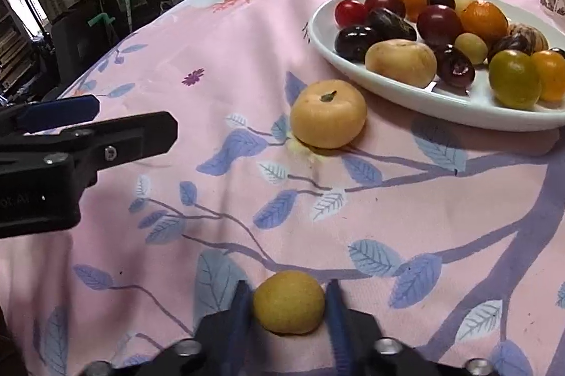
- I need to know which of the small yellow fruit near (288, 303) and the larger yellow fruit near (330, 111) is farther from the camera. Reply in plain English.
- My answer is the larger yellow fruit.
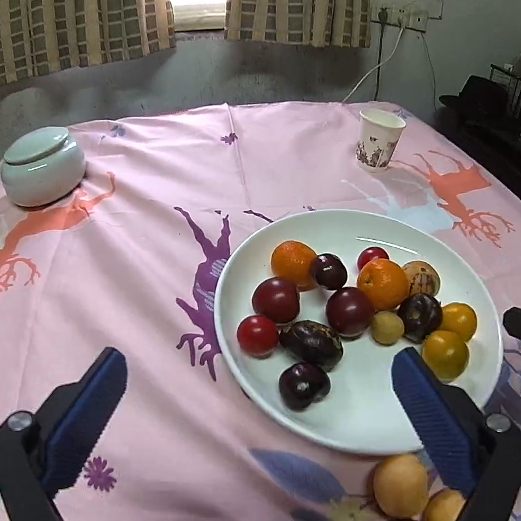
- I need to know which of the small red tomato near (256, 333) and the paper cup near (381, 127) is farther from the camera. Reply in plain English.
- My answer is the paper cup.
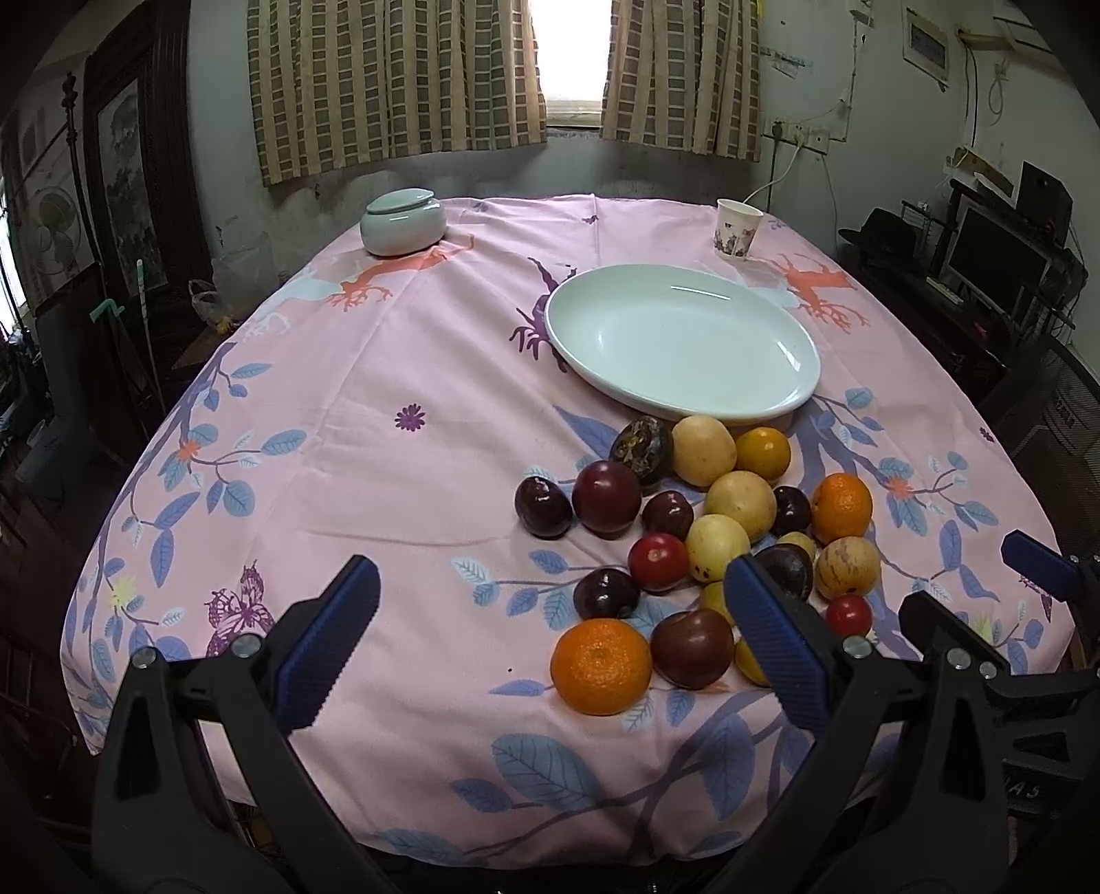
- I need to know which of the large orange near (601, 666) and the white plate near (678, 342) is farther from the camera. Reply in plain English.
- My answer is the white plate.
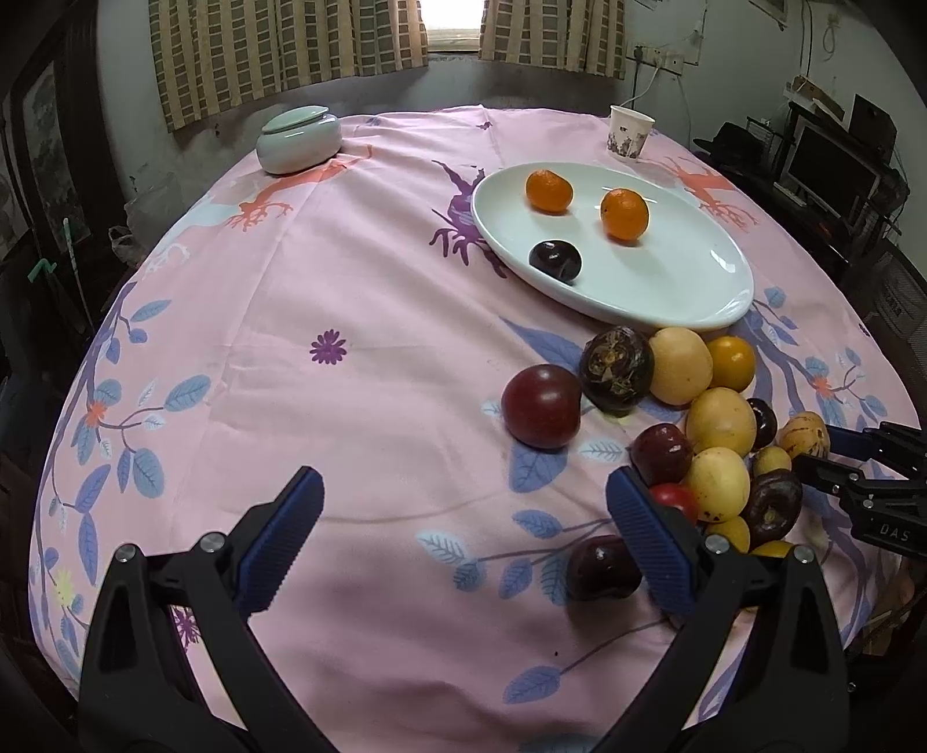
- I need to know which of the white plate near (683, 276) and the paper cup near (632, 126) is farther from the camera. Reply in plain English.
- My answer is the paper cup.
